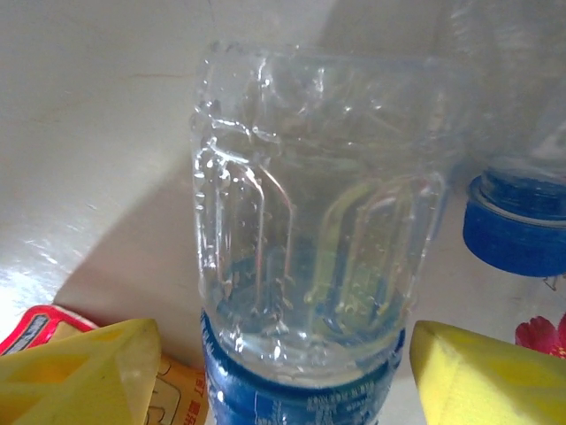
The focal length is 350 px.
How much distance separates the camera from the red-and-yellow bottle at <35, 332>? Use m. Roughly 0.144 metres.
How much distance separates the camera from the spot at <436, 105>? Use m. Roughly 0.108 metres.
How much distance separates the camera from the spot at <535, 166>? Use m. Roughly 0.115 metres.
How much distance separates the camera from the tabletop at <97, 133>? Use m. Roughly 0.123 metres.
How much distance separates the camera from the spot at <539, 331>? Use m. Roughly 0.122 metres.
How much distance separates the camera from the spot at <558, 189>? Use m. Roughly 0.086 metres.
